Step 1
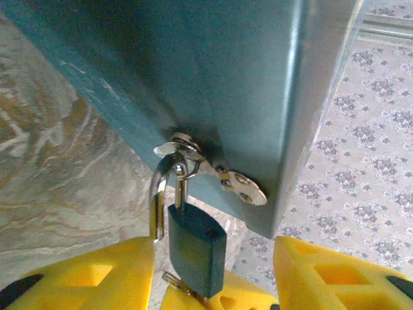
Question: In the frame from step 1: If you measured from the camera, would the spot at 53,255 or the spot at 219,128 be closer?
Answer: The spot at 219,128.

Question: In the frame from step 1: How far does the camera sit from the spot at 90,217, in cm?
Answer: Approx. 12.0 centimetres.

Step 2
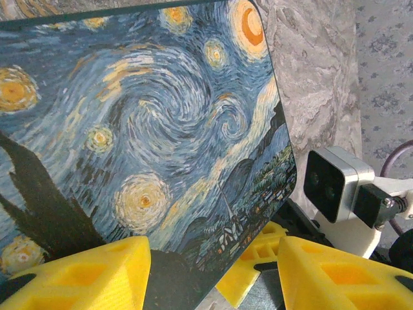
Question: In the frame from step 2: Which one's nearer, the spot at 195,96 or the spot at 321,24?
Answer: The spot at 195,96.

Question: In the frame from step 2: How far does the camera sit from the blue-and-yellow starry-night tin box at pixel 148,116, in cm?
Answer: Approx. 9.1 centimetres.

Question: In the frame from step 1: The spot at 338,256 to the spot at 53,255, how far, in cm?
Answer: Approx. 11.0 centimetres.

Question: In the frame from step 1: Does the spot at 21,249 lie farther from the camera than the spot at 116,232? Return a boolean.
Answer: False

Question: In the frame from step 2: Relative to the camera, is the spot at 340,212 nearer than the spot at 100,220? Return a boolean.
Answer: False

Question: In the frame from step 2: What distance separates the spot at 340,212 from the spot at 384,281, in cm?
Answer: Approx. 9.0 centimetres.

